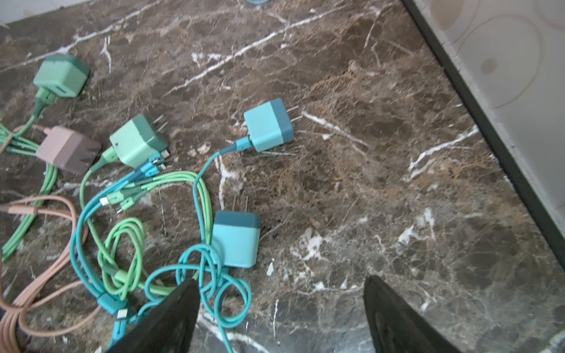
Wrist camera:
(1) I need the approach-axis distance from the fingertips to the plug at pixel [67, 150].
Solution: 14.6 cm.
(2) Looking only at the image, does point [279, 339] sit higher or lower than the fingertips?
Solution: Lower.
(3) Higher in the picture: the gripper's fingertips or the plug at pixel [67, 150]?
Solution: The plug at pixel [67, 150].
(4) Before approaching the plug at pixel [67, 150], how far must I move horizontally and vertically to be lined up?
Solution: Left 23.3 cm, then up 1.2 cm.
